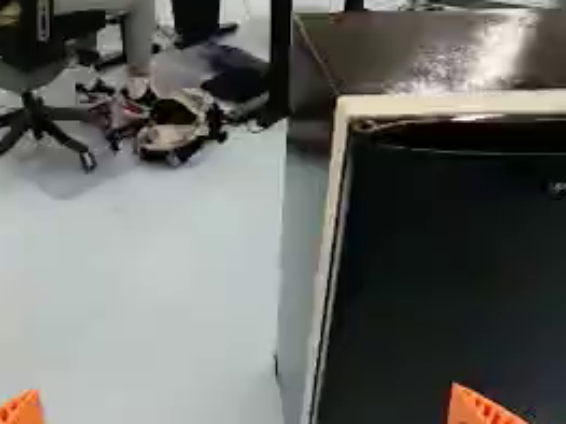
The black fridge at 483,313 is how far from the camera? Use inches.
Around 24.3 in.
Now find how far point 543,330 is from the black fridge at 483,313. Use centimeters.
Around 9.7 cm.
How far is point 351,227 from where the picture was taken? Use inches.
Around 21.1 in.
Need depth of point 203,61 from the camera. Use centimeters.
Around 316.2 cm.
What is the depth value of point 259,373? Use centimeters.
Around 120.0 cm.
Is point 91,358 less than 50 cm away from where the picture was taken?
No.
